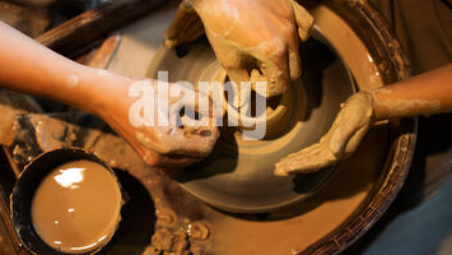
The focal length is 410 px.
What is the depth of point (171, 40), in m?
0.530
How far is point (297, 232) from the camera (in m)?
0.528
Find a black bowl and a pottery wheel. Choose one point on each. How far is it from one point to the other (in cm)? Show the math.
Black bowl: at (28, 195), depth ≈ 52.5 cm
Pottery wheel: at (284, 129), depth ≈ 50.7 cm
Offset across the image ≈ 33.4 cm
Depth offset = 52.5 − 50.7 = 1.8 cm
Straight-line distance = √(offset across the image² + depth offset²) = √(33.4² + 1.8²) = 33.4 cm
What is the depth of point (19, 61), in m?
0.456
